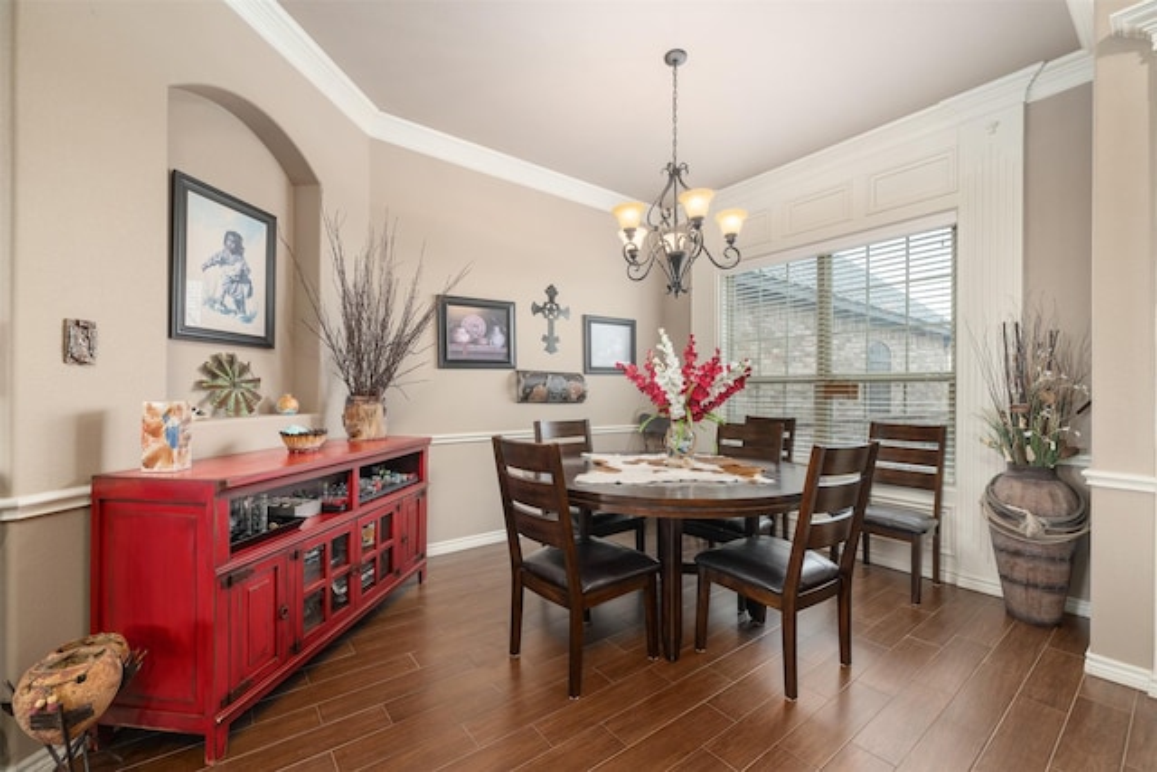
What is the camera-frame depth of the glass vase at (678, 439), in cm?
258.2
